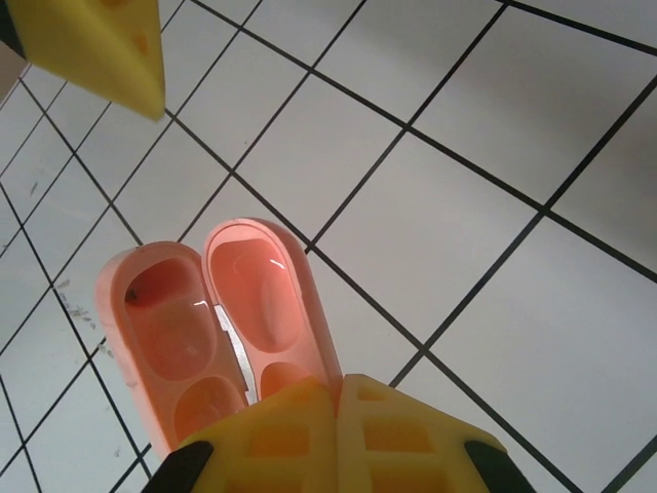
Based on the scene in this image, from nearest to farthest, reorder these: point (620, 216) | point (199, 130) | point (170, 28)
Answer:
point (620, 216), point (199, 130), point (170, 28)

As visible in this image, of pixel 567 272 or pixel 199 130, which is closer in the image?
pixel 567 272

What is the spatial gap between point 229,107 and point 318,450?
329mm

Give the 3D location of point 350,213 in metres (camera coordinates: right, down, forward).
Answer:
(0.015, -0.025, 0.268)

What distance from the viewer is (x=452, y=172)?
245 mm

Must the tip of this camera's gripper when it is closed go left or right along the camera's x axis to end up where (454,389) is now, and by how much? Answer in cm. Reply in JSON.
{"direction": "right", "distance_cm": 6.5}

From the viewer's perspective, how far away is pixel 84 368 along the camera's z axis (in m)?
0.343

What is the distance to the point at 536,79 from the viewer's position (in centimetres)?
23.6

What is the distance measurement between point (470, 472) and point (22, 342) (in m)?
0.461

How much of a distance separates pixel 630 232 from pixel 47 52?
0.247 metres

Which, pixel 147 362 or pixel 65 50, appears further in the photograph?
pixel 65 50

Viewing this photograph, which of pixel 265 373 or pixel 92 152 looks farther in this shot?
pixel 92 152

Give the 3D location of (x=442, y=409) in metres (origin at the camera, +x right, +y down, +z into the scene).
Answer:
(0.061, 0.085, 0.215)

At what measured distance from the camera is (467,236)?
232 mm

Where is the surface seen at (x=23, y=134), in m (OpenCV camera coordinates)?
(-0.369, -0.141, 0.485)

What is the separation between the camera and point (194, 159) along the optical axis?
34.5 centimetres

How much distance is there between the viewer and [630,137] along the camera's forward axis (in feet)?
0.682

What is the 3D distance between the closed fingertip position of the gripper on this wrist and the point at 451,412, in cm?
14.5

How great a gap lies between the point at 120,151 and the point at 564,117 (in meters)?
0.375

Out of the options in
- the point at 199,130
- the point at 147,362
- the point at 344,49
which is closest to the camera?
the point at 147,362

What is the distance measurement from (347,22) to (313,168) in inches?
4.77

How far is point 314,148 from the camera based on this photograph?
0.962 ft

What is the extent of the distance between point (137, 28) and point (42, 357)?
0.371 metres

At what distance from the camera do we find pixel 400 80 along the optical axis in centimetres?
27.6

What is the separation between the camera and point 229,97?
345mm

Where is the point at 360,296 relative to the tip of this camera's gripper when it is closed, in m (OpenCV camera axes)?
(0.018, -0.006, 0.158)

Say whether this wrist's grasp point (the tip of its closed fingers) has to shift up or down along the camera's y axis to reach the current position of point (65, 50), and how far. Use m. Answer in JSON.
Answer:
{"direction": "up", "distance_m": 0.087}
